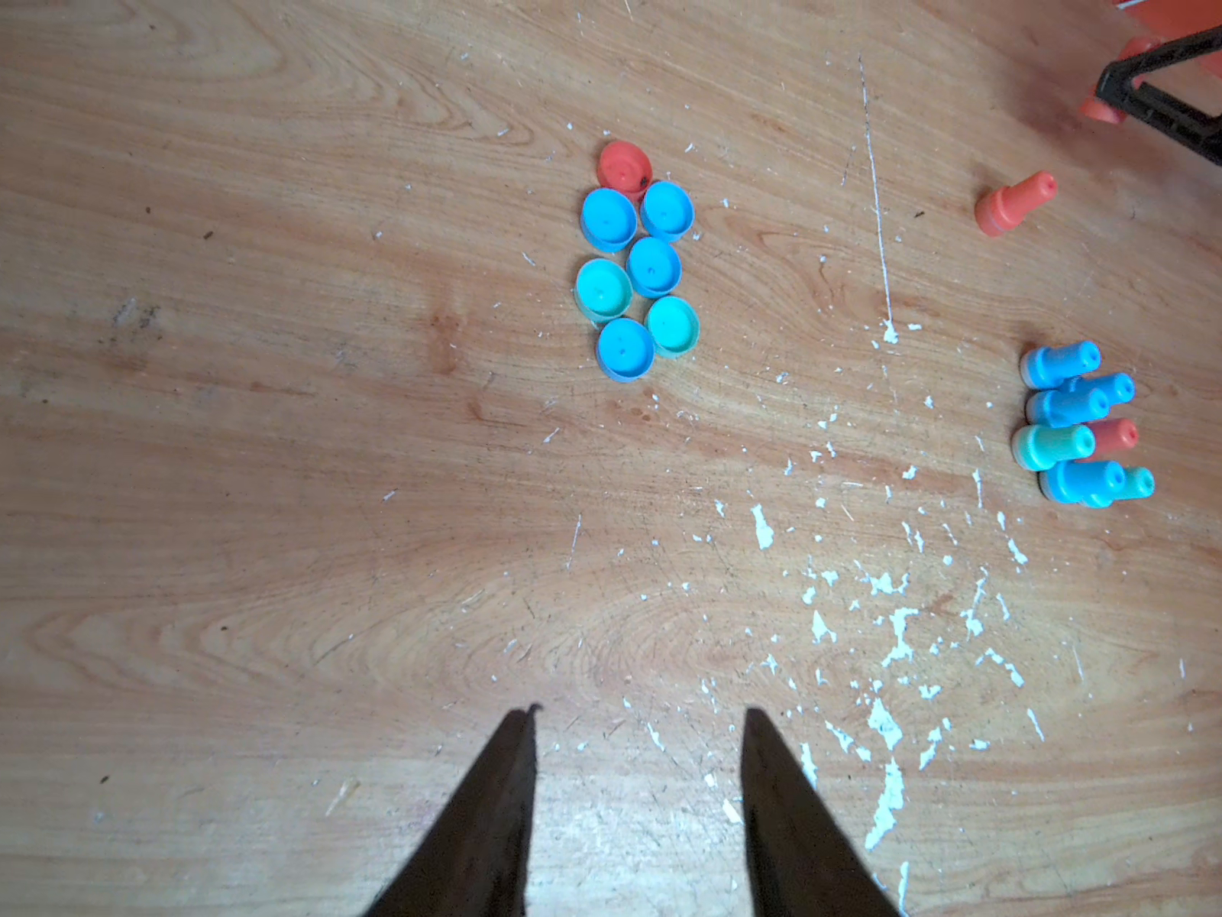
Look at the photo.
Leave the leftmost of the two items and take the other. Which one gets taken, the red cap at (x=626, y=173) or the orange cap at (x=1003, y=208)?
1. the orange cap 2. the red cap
1.
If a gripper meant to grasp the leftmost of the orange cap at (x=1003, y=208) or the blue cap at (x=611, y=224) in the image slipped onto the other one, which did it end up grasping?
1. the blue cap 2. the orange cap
2.
